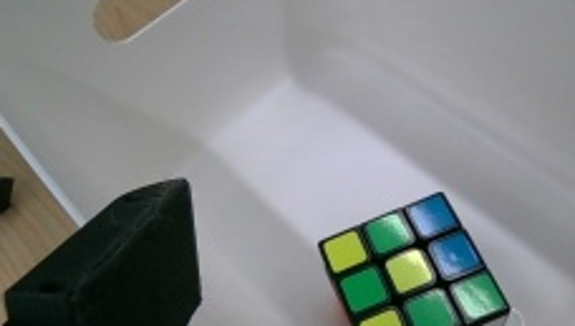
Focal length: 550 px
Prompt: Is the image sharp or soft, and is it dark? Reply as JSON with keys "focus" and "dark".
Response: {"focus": "soft", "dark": false}

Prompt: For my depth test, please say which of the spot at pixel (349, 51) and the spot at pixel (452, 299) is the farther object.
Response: spot at pixel (349, 51)

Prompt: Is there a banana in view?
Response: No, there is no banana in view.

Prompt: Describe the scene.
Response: The view looks into a white bin with an oval cutout in one wall, and a wood-toned surface shows outside it. A puzzle cube with green, yellow and blue stickers is at the lower right. A dark, blocky part, likely a gripper finger, is at the lower left.

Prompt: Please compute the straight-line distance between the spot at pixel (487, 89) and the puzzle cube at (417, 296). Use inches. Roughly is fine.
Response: 5

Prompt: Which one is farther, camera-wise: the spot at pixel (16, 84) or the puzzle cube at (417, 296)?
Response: spot at pixel (16, 84)

